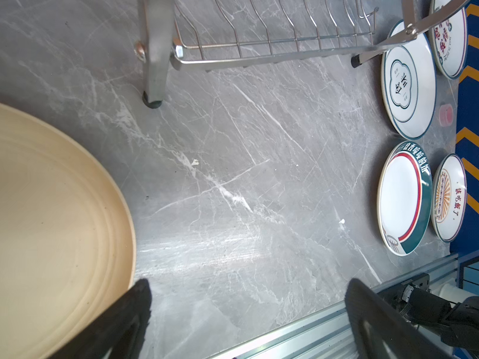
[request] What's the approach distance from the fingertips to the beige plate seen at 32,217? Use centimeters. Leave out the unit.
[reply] 6.0
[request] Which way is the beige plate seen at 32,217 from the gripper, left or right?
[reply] left
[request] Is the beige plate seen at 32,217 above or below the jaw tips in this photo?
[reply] above
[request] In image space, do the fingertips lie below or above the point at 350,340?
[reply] above
